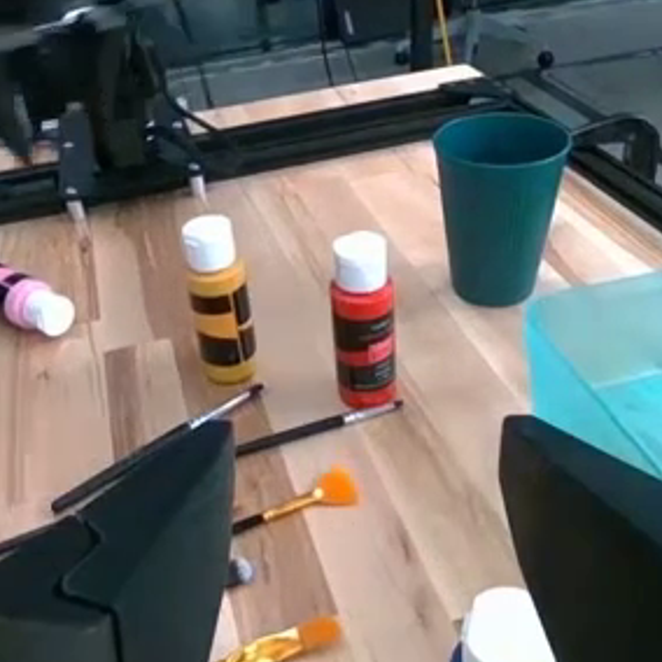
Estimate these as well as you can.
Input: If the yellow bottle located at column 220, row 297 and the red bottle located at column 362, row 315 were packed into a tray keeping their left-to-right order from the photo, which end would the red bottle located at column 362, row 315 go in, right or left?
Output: right
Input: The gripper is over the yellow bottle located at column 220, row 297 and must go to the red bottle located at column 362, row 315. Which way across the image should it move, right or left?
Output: right
